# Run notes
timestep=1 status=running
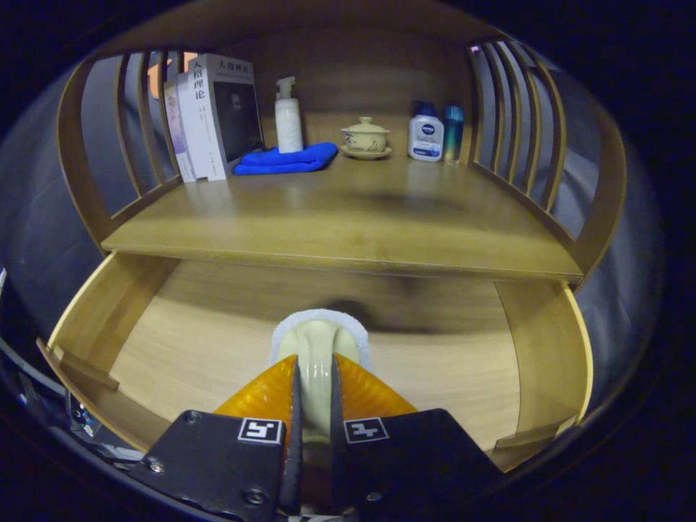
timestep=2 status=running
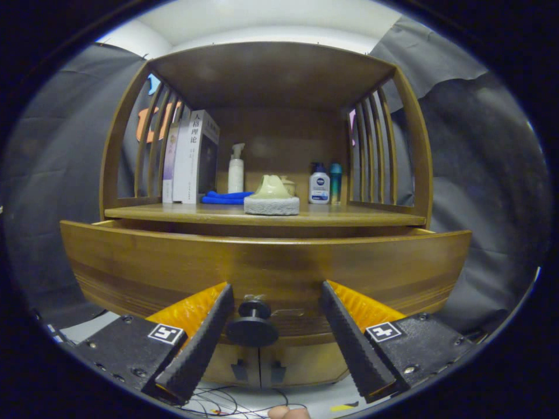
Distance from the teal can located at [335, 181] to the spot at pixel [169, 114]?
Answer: Somewhere around 53.6 centimeters.
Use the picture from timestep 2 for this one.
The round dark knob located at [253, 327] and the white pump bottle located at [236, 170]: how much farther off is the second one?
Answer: The gap is 40.2 centimeters.
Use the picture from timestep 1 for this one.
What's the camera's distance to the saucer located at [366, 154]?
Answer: Looks like 33.3 centimeters.
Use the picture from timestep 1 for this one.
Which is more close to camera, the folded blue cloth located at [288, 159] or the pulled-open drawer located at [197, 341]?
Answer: Pretty sure it's the pulled-open drawer.
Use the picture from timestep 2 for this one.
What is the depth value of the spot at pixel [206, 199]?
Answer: I'd estimate 40.5 centimeters.
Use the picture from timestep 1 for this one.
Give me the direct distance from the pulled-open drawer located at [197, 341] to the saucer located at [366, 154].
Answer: I'd say 37.9 centimeters.
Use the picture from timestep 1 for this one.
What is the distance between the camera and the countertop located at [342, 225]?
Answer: The depth is 17.9 centimeters.
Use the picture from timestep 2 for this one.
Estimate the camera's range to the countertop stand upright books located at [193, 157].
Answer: The countertop stand upright books located at [193, 157] sits about 38.5 centimeters away.
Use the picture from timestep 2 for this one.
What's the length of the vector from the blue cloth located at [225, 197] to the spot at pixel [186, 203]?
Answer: My estimate is 9.0 centimeters.
